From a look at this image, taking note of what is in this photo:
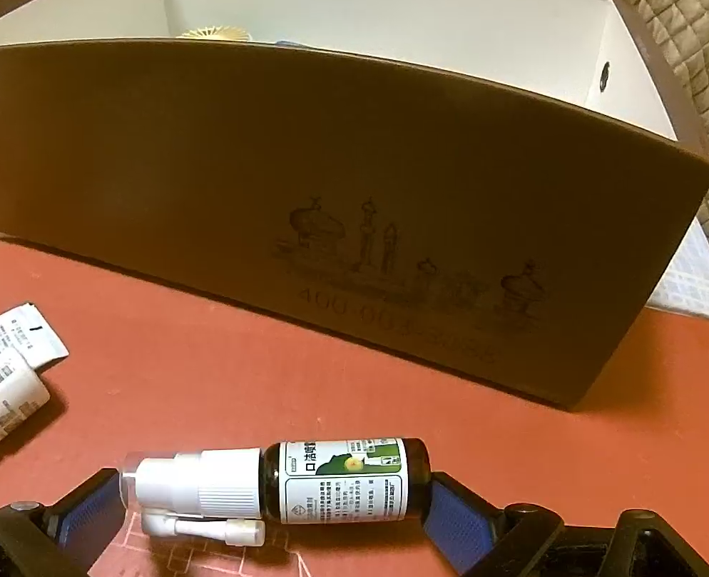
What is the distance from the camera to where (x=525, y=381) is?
0.644ft

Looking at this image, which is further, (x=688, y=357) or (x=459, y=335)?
(x=688, y=357)

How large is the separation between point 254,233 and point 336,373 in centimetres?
6.3

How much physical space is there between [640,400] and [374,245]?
136mm

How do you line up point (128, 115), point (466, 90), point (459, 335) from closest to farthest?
point (466, 90) → point (128, 115) → point (459, 335)

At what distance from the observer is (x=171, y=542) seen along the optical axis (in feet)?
0.51

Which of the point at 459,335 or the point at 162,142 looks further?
the point at 459,335

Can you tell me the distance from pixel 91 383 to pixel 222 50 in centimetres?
14.0

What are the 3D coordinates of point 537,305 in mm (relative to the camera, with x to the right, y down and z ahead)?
(60, 5, 168)

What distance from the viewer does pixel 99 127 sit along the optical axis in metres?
0.17

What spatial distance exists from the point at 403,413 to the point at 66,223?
0.571 ft

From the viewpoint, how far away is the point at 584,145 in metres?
0.12

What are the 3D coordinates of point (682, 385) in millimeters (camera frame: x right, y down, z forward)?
(154, 39, 211)

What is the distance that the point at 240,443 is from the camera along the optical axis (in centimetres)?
18.4

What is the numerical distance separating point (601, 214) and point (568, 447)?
3.81 inches

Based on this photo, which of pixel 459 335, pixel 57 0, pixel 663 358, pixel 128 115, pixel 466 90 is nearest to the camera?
pixel 466 90

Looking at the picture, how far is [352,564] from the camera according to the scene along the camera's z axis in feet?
0.51

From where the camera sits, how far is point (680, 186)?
120 mm

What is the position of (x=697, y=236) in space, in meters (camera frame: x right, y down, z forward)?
(0.218, -0.039, 0.287)

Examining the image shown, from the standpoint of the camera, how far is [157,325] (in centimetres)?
21.9

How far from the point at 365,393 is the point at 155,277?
0.373 ft

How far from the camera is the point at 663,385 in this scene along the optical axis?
21.1 cm

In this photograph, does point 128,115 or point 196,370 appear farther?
point 196,370
